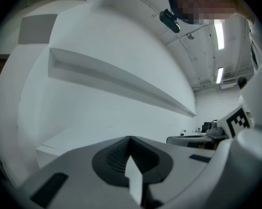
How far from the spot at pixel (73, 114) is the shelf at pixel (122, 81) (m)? 0.517 meters.
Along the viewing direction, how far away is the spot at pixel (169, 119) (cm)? 111.2 centimeters.
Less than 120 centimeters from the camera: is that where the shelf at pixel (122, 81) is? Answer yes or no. Yes.
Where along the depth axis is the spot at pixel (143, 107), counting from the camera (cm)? 77.2 centimeters.
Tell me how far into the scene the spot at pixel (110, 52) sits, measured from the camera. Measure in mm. 417 millimeters.
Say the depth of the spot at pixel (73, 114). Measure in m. 0.389 meters.
